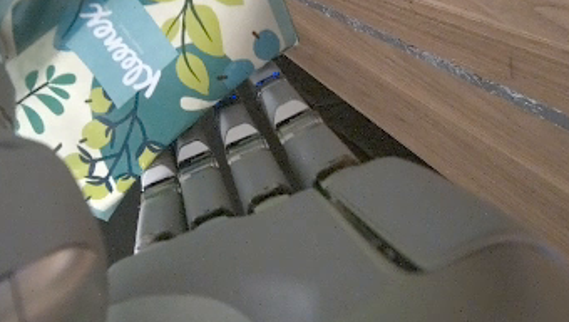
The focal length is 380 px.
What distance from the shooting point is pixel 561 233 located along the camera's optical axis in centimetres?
48.0

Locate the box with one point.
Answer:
(96, 2)

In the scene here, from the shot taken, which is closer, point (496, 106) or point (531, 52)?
point (531, 52)

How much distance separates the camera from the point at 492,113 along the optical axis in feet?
1.359

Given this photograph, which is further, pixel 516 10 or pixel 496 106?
pixel 496 106

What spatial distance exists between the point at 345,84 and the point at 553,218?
0.352 metres

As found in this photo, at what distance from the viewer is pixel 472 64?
381 mm

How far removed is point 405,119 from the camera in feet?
1.977

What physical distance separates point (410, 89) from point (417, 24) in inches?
5.00

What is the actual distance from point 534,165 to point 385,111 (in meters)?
0.251

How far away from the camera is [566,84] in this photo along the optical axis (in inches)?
12.38

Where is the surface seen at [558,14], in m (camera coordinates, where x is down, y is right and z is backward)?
(-0.087, 0.168, -0.275)

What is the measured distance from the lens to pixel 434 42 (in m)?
0.404

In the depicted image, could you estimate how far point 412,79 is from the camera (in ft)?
1.632

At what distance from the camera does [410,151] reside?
67.9 centimetres

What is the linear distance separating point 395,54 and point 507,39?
0.541 feet

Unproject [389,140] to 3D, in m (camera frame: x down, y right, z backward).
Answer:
(-0.037, 0.172, -0.708)
